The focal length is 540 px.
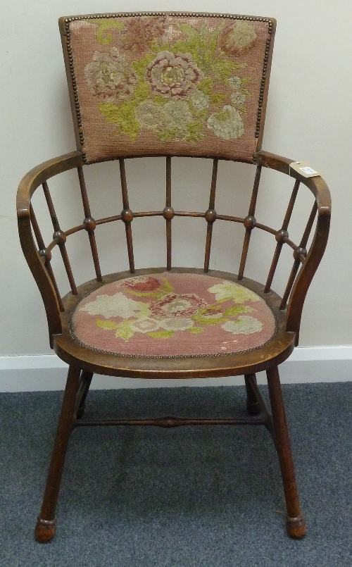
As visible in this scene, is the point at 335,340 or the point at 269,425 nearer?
the point at 269,425

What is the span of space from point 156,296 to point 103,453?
0.44 metres

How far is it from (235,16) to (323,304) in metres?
0.77

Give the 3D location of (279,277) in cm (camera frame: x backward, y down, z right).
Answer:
(-142, -1, 27)

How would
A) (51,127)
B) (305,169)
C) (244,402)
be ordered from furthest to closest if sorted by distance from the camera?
(244,402) → (51,127) → (305,169)

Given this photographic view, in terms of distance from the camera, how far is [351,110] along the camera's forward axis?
1253 millimetres

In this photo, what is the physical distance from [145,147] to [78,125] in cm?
15

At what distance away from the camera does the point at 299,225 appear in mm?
1356

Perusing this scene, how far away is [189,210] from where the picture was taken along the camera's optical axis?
1330 mm

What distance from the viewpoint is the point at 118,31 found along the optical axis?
1.06 m

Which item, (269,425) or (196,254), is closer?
(269,425)

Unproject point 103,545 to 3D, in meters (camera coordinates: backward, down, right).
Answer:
(-1.05, 0.52, -0.14)

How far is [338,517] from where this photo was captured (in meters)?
1.12

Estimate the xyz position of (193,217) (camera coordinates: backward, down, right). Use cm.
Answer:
(-129, -16, 4)

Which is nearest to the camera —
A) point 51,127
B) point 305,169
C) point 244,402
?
point 305,169

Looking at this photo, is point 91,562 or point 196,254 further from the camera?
point 196,254

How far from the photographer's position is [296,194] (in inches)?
40.6

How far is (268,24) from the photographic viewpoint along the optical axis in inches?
41.6

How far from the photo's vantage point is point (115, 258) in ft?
4.50

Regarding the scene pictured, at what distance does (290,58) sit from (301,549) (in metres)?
1.04

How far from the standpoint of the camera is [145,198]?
1.31 metres

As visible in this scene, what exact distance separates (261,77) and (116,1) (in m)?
0.36

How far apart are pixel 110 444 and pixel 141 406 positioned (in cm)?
16
